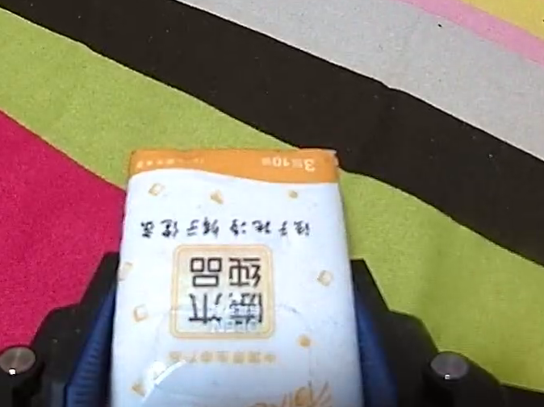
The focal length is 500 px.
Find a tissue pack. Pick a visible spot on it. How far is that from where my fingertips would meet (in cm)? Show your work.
Where the fingertips would meet: at (238, 291), depth ~ 12.9 cm
Tissue pack: at (236, 356), depth ~ 8.6 cm
Ahead = object depth - fingertip depth = 8.6 - 12.9 = -4.3 cm
Right of the fingertips ~ -0.1 cm
Down from the fingertips ~ 0.0 cm
Total distance = sqrt(ahead**2 + right**2 + down**2) = sqrt((-4.3)**2 + (-0.1)**2 + 0.0**2) = 4.3 cm
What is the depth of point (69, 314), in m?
0.088
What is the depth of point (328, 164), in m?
0.114
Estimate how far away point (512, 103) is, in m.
0.180
